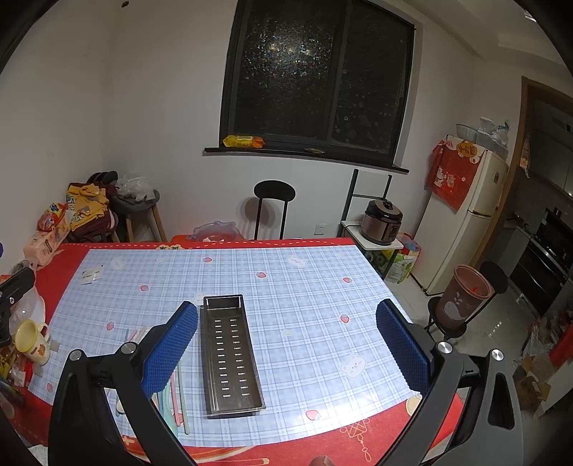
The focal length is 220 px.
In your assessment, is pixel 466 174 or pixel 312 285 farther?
pixel 466 174

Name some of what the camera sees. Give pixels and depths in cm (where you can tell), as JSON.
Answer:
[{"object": "yellow mug", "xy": [32, 341]}, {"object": "chopsticks", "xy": [175, 398], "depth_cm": 30.6}, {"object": "rice cooker", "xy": [381, 222], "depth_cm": 137.8}, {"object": "brown bin", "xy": [466, 298], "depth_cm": 74.3}, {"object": "fridge", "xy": [462, 215], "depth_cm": 129.7}, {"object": "tray", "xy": [229, 355], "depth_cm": 41.8}]

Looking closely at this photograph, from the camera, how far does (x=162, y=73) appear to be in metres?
0.878

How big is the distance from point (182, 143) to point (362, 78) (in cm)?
135.7

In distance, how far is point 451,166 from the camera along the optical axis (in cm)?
135.0

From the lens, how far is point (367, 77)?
1.250 metres

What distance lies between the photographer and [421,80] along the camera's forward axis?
117.1cm

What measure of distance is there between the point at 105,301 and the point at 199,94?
118.1 cm

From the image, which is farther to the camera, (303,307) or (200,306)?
(303,307)

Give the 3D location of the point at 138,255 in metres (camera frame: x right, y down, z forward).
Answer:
(-0.504, 0.057, 0.636)

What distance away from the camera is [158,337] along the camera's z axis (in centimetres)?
7.6

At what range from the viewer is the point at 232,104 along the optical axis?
1190mm

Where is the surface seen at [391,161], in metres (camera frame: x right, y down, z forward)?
(0.909, -0.659, 1.660)

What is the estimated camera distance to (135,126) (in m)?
1.002

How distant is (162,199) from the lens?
4.261 feet

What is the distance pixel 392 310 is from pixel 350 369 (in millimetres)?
424

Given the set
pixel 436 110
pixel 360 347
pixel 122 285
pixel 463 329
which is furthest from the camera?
pixel 436 110

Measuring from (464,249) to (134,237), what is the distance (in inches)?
103.48
